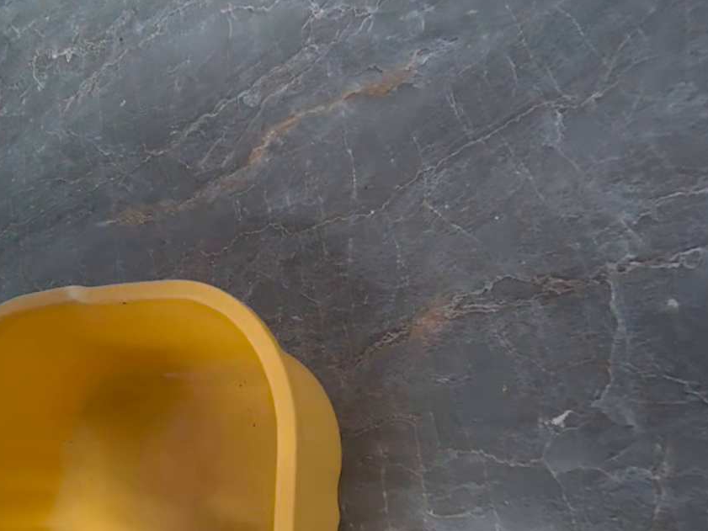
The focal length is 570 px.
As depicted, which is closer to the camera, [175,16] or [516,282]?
[516,282]

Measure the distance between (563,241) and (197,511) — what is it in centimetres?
17.4

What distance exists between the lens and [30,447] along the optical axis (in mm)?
250

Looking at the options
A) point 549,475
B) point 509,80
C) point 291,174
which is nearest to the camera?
point 549,475

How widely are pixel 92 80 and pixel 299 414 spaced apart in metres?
0.261

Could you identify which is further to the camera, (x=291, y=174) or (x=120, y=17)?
(x=120, y=17)

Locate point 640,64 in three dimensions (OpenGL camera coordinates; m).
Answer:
(0.101, 0.065, -0.219)

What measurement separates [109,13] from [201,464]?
0.851ft

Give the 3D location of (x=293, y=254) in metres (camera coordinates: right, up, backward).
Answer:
(-0.027, 0.003, -0.248)

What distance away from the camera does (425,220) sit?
23.0 centimetres

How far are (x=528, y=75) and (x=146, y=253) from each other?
18.7 centimetres

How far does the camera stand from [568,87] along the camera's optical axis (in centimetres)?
22.6

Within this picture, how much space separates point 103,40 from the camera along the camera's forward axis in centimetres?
34.1

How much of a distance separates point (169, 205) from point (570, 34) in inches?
7.44

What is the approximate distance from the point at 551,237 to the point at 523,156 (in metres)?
0.032

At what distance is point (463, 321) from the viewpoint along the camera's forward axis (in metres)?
0.212

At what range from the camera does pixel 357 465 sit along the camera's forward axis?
0.207 meters

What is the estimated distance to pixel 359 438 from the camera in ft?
0.689

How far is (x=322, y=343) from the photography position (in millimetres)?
230

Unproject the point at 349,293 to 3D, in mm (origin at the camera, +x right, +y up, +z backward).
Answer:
(-2, -12, -232)

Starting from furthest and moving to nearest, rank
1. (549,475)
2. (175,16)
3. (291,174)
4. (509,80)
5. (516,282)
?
(175,16), (291,174), (509,80), (516,282), (549,475)

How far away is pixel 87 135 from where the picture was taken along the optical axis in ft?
1.059

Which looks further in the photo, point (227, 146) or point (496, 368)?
point (227, 146)
